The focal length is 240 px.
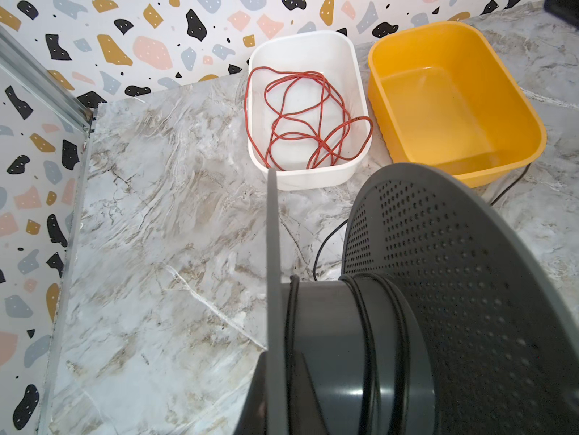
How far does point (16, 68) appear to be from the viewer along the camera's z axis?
394mm

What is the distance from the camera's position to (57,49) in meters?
0.41

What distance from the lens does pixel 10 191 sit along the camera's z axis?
36.6 cm

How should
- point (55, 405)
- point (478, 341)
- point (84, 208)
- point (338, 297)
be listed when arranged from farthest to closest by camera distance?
point (84, 208)
point (55, 405)
point (338, 297)
point (478, 341)

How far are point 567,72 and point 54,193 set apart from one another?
88.0 centimetres

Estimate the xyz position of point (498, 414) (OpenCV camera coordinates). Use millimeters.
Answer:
(59, 52, 67)

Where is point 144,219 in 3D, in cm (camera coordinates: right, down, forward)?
(-23.1, 0.4, 38.2)

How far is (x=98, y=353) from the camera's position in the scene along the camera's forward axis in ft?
1.03

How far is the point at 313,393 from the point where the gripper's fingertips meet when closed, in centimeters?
2.4

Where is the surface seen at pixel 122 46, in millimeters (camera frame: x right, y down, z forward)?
(-286, -273, 425)

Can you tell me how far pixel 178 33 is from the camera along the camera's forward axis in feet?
1.40

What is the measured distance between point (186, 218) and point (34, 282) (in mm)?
259

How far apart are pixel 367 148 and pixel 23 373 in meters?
0.56

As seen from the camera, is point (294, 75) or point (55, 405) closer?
point (55, 405)

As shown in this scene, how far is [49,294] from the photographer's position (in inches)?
15.21

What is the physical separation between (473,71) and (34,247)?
2.386ft

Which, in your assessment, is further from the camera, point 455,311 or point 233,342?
point 233,342

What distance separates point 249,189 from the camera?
0.38 meters

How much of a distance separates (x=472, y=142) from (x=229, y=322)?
42.3cm

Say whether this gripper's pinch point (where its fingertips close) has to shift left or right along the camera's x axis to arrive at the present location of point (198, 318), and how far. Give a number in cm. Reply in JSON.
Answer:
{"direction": "left", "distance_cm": 12.0}

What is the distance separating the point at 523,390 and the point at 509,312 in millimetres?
18

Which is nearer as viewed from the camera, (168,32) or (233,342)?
(233,342)

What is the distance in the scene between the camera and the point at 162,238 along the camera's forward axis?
36.7 cm

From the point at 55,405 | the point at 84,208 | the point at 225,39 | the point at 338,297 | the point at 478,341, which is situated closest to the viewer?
the point at 478,341

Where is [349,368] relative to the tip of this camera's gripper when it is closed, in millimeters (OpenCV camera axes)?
(27, 1, 4)

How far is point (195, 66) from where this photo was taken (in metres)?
0.48

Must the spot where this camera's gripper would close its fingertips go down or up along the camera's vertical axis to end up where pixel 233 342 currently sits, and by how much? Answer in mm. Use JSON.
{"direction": "down", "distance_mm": 93}
